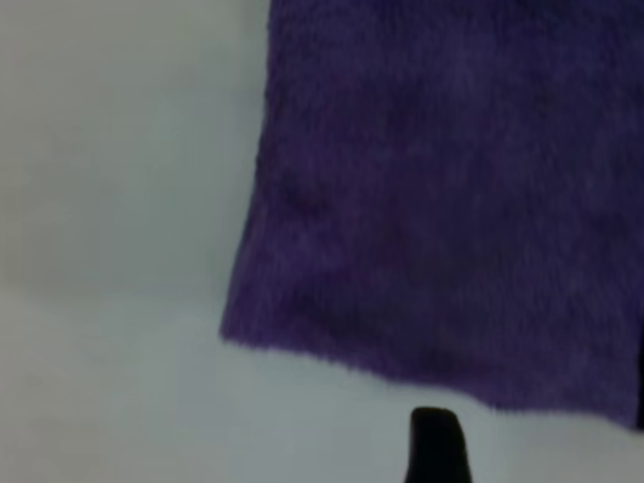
The camera depth at the point at [362, 85] is 18.0 centimeters.
The z-distance from the camera to the point at [342, 350] is 20.0 centimeters.
From the viewpoint of this photo, the point at [417, 239] is 18.9 centimeters away.
The depth of the rag near [466, 180] is 18.1 centimeters.
Looking through the camera, the point at [240, 330] is about 19.7 centimeters away.
